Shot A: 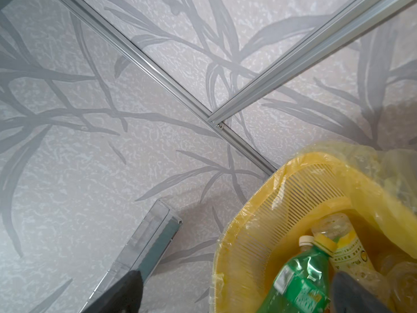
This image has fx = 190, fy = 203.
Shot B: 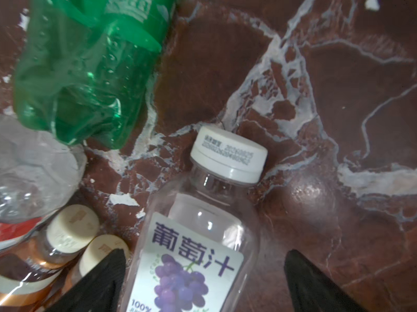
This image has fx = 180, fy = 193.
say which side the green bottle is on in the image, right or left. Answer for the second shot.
left
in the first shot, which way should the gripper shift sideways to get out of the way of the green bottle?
left
